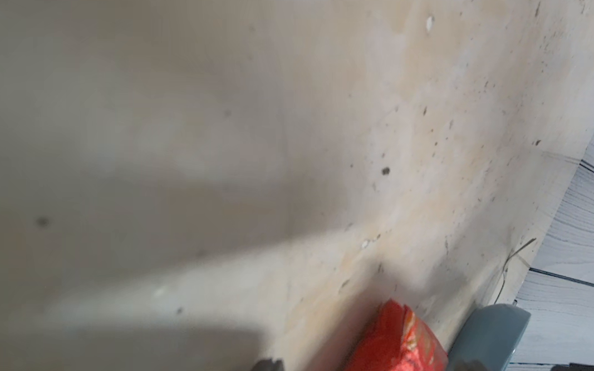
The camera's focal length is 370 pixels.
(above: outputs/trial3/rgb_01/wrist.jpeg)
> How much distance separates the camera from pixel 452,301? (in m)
I'd say 0.249 metres.
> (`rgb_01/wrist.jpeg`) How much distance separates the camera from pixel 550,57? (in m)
Maybe 0.185 metres.
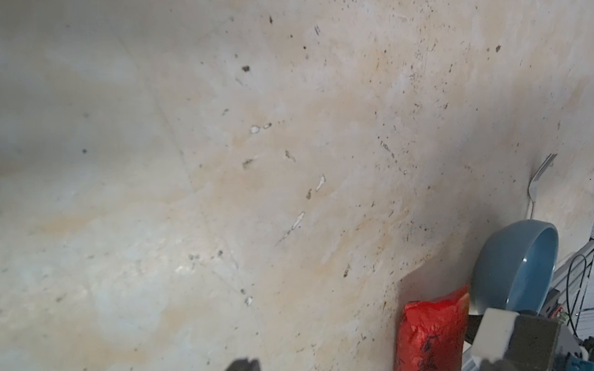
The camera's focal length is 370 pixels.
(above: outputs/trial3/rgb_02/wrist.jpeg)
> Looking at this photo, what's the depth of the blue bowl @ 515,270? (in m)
Approximately 0.298 metres.
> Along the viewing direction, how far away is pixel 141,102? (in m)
Estimated at 0.139 metres.
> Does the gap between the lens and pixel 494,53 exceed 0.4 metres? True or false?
False
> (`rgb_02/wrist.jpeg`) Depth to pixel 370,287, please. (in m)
About 0.247 metres from the camera.
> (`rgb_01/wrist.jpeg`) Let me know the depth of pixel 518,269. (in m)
About 0.506 metres.
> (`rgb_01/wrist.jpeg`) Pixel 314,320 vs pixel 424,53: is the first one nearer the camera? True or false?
False
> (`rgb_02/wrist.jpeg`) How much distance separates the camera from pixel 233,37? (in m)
About 0.149 metres from the camera.
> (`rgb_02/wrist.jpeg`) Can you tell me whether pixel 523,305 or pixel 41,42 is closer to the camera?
Looks like pixel 41,42.
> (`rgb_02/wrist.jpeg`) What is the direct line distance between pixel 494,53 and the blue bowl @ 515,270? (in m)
approx 0.171 metres
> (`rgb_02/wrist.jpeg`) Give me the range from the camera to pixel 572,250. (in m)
The depth is 0.544 metres.
